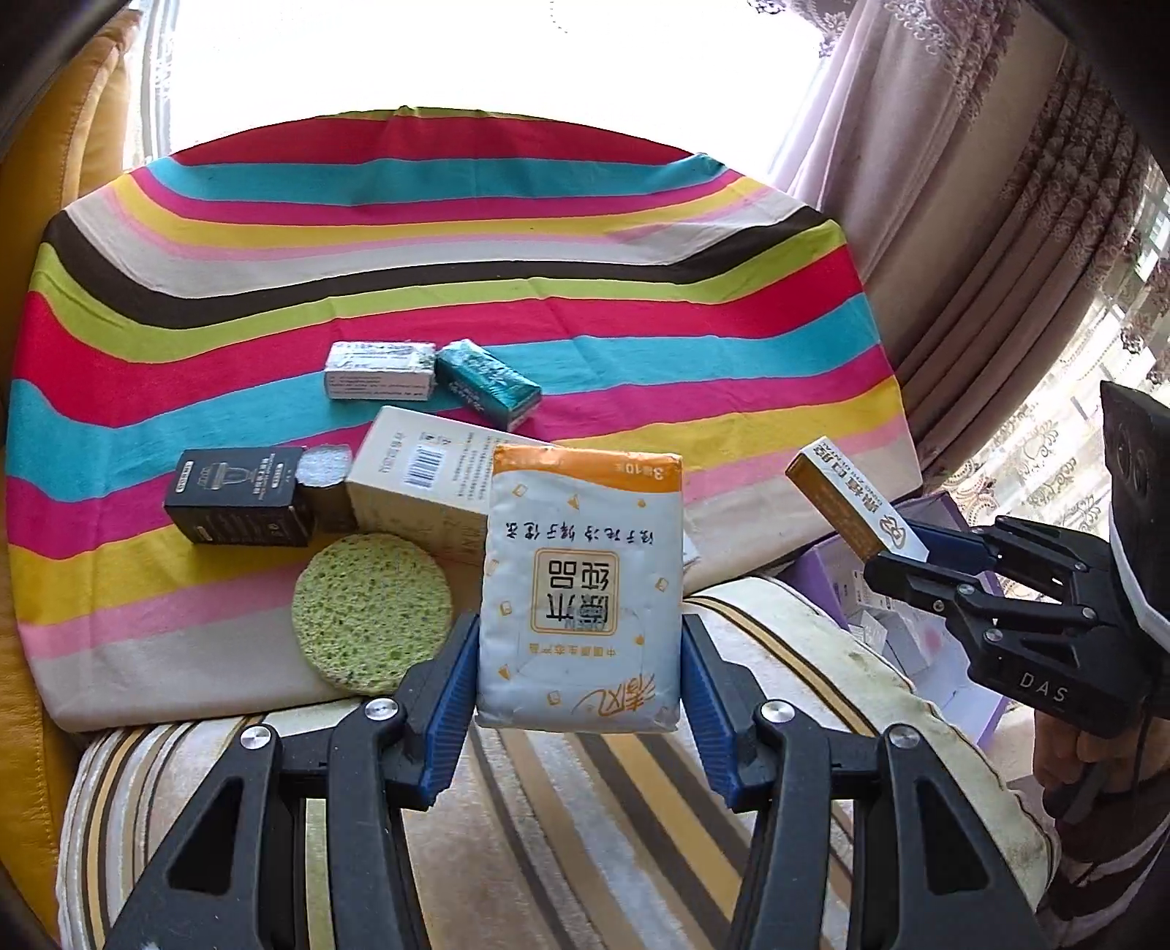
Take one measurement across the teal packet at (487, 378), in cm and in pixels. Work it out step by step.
Physical size ≈ 3.4 cm
Opposite edges: (470, 405), (499, 360)
Size in pixels = √((499 − 470)² + (405 − 360)²) = 54 px
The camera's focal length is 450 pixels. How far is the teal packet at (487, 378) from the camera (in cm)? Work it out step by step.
Depth = focal length × physical size / size in pixels = 450 × 3.4 / 54 = 28.3 cm
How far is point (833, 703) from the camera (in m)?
0.147
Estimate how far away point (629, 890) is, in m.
0.087
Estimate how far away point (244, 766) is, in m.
0.053
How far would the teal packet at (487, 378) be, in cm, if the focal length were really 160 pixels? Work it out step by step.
Depth = focal length × physical size / size in pixels = 160 × 3.4 / 54 = 10.1 cm
